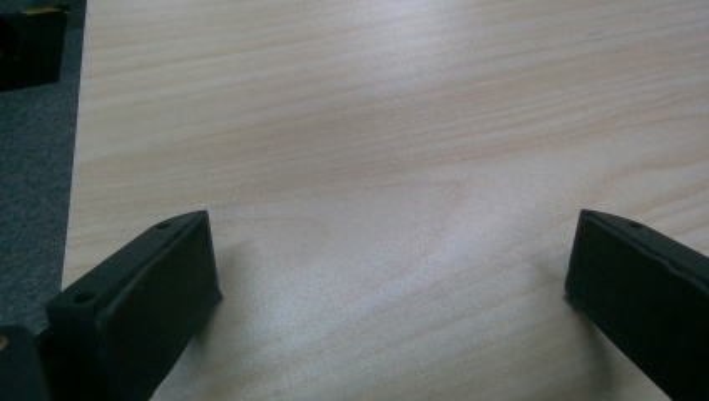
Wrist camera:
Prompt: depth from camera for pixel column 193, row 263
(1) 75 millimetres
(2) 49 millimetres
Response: 1

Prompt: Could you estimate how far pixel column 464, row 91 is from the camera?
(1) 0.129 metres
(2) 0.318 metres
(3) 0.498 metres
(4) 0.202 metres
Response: 1

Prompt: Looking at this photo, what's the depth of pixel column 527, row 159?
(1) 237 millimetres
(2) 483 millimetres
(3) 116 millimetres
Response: 3

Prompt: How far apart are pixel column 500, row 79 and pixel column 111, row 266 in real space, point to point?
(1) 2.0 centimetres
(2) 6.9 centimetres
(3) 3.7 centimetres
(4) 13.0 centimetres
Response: 4

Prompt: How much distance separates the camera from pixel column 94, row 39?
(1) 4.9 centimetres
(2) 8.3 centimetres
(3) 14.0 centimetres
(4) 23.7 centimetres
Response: 3

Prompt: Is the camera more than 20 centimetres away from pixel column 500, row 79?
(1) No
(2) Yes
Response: 1

